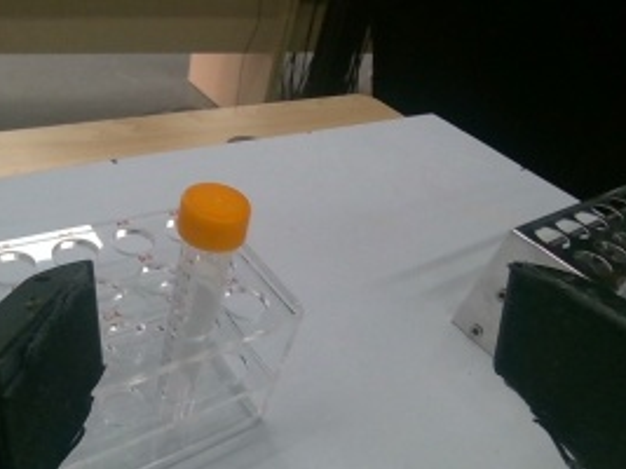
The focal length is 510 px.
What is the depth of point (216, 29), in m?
1.59
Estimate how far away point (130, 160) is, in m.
0.39
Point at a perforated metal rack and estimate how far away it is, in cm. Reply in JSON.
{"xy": [592, 240], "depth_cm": 27.9}
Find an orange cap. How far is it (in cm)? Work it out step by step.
Pixel: (214, 214)
Opposite edges: (179, 209), (247, 224)
Span in pixels = √((247 - 179)² + (224 - 209)²) = 70 px
Physical span ≈ 2.0 cm
Distance = focal length · physical span / span in pixels = 510 · 2.0 / 70 = 14.6 cm
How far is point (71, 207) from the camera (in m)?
0.33
